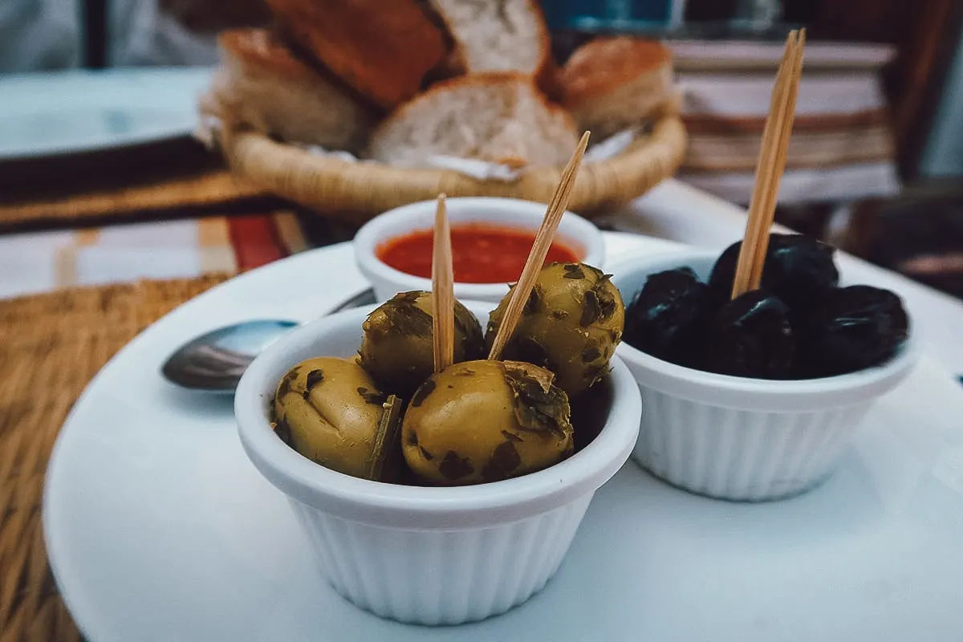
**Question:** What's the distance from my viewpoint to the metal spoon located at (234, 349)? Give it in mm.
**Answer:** ~254 millimetres

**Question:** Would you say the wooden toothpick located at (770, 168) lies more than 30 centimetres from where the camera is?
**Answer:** no

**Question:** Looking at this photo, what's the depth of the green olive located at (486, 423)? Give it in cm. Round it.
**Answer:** ~18 centimetres

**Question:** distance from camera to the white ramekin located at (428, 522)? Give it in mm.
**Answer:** ~173 millimetres

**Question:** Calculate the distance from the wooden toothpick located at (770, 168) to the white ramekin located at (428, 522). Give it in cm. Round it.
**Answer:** ~10 centimetres

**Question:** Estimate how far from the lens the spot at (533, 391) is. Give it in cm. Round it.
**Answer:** ~18 centimetres

